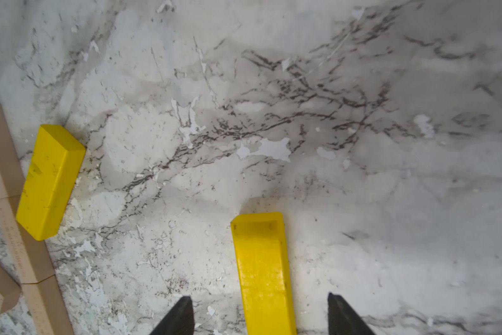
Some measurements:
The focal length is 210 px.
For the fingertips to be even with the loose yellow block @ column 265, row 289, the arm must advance 1 in.
